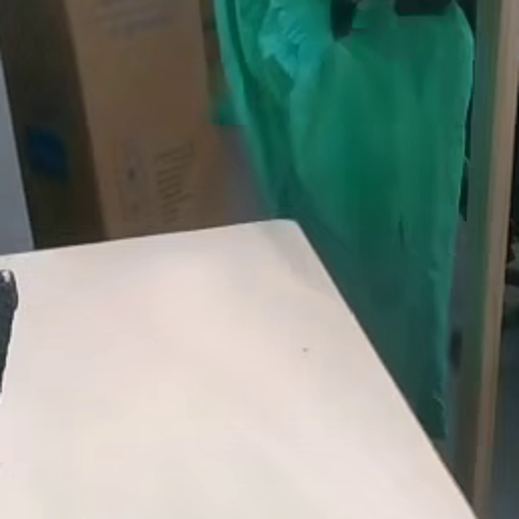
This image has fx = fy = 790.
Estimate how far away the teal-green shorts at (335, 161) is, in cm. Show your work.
True span ~ 17.4 cm
Edge pixels: (255, 167), (465, 153)
Span in the image = sqrt((465 - 255)**2 + (167 - 153)**2) = 210 px
Distance = focal length * true span / span in the image = 790 * 17.4 / 210 = 65.5 cm
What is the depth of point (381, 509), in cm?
30.6
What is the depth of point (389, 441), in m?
0.345
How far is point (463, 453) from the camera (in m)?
0.866
